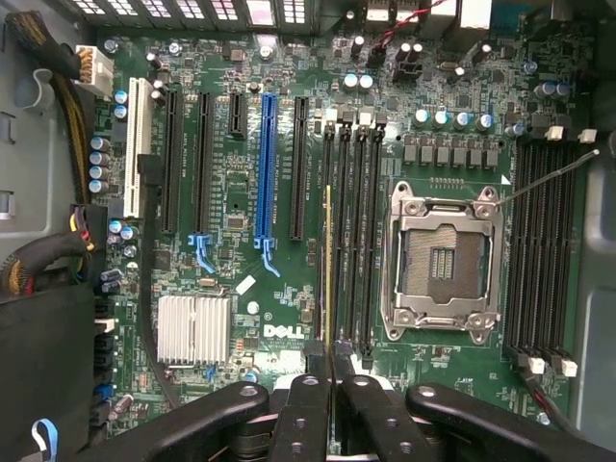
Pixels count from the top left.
<question>check: width of the heatsink at [193, 329] < 10 centimetres?</question>
<answer>yes</answer>
<question>Distance of the empty processor socket at [442, 261] from the lens? No need to be exact. Don't use digits.</question>
<answer>twenty-four centimetres</answer>
<question>How far off is the heatsink at [193, 329] from the empty processor socket at [442, 261]? No need to be exact. Don't use digits.</question>
<answer>seventeen centimetres</answer>
